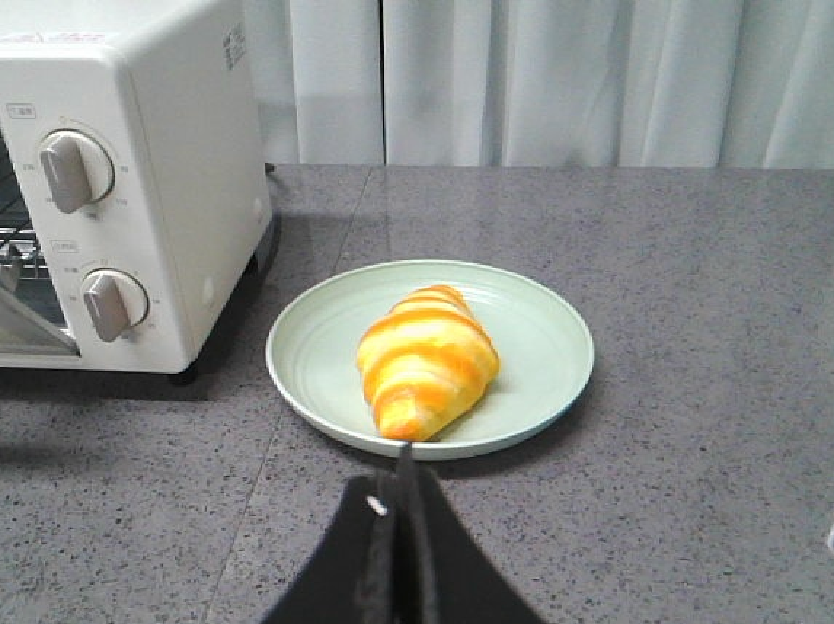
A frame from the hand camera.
Do you know how wide the bread near column 427, row 362 is? Answer in millimeters.
=> 77 mm
Measure how far the bread near column 427, row 362 and the green plate near column 545, row 328 are from each other. Answer in millimeters.
=> 113 mm
Now determine: the bread near column 427, row 362 or the green plate near column 545, row 328, which is farther from the camera?
=> the green plate
